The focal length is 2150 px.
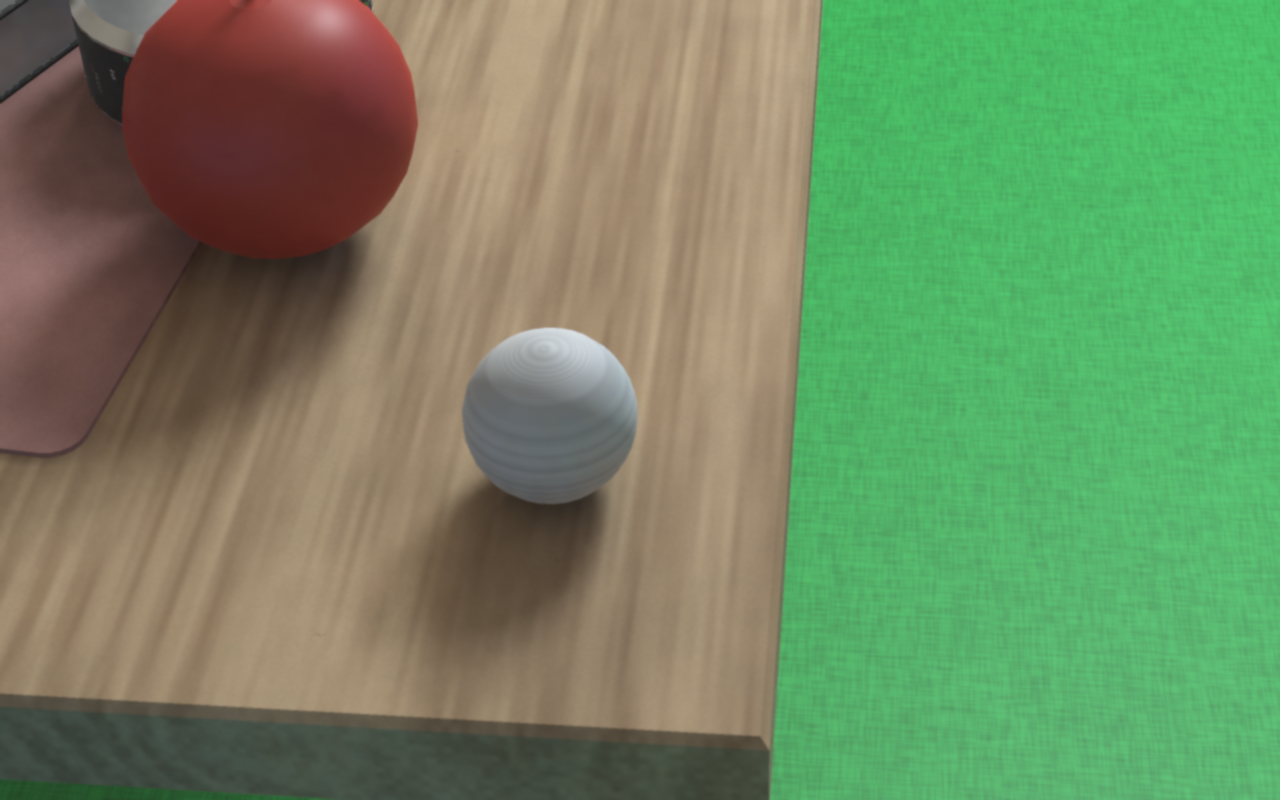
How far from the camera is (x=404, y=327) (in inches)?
21.51

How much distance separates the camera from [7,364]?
53.7 cm

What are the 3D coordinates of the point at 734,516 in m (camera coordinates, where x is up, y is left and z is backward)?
(-0.027, -0.022, -0.491)

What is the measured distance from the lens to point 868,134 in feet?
5.709

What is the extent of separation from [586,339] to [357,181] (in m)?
0.089

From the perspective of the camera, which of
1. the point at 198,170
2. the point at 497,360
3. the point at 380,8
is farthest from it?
the point at 380,8

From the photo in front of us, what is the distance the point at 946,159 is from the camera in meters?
1.710

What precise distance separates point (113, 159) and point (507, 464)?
0.195 metres

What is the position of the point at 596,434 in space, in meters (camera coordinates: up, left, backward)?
(-0.008, 0.010, -0.472)

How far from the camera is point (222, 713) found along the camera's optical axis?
0.452m

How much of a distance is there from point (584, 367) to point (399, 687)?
3.17 inches

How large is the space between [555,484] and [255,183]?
0.376 feet

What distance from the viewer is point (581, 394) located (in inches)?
18.53

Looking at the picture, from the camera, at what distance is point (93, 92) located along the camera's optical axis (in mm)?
615

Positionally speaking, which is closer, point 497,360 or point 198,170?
point 497,360

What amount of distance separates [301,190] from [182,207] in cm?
3.2

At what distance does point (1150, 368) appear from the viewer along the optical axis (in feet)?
4.952

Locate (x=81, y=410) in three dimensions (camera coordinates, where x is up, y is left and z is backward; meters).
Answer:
(-0.003, 0.136, -0.523)

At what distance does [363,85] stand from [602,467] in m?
0.122

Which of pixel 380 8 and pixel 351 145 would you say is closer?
pixel 351 145

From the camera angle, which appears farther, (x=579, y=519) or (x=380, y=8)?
(x=380, y=8)

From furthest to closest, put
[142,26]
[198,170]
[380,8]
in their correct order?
[380,8] > [142,26] > [198,170]

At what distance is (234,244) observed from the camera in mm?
543
